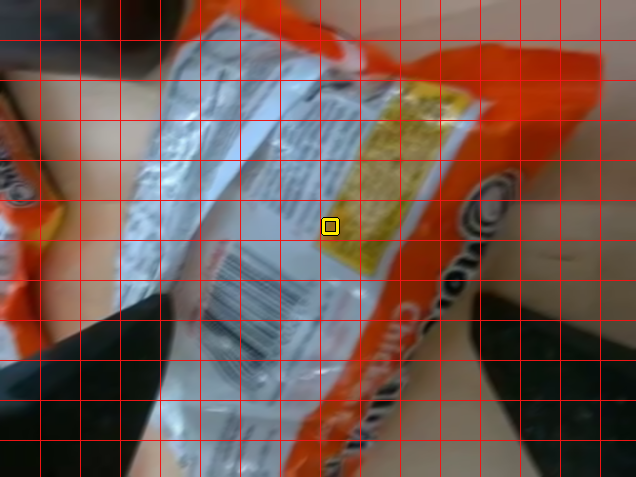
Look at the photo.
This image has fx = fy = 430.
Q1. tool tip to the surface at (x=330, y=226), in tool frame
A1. Left: 0.003 m, up: 0.026 m, back: 0.011 m.

